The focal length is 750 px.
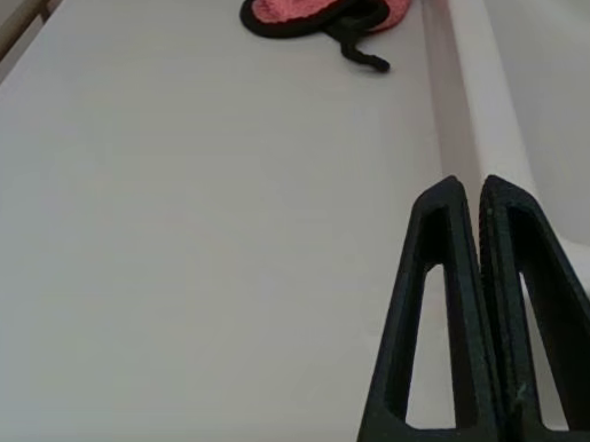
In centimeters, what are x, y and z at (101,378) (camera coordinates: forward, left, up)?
(24.2, 6.0, -5.0)

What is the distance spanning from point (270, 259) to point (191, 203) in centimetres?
5.0

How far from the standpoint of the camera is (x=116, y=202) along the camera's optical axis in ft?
1.022

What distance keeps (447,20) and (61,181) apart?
0.175 meters

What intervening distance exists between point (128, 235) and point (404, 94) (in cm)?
15.0

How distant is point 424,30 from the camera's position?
1.344 feet

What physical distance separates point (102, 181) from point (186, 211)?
0.043 m

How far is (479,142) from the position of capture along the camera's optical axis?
0.716ft

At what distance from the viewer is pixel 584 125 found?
1.393 ft

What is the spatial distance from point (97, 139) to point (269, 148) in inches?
3.08

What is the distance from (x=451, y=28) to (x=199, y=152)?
0.401 feet

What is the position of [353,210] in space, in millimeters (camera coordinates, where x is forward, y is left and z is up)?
(295, -24, 4)

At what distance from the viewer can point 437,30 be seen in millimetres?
347

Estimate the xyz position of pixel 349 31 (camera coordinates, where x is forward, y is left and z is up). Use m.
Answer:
(0.403, -0.030, 0.103)

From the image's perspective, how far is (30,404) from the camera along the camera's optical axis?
0.777 feet

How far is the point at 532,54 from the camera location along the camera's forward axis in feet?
1.438

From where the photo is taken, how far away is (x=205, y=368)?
0.790 ft

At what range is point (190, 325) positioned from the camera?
10.05 inches
